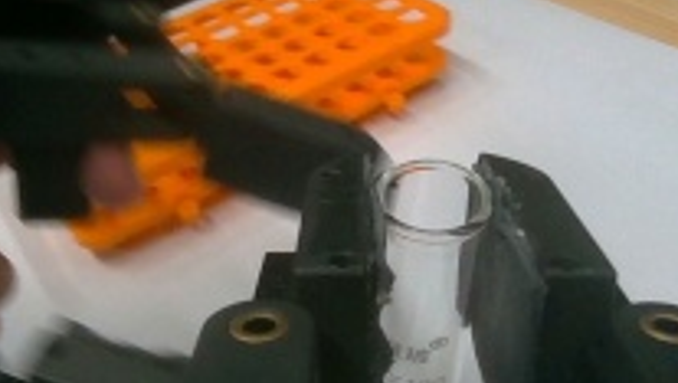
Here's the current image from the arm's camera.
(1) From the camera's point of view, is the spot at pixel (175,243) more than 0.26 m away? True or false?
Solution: true
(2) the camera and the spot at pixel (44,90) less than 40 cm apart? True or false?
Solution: true
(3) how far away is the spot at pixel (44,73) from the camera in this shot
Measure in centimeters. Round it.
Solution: 16
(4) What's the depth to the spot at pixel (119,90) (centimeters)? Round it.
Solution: 17
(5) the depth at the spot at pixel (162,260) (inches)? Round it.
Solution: 14
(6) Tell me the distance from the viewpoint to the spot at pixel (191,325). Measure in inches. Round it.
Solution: 13
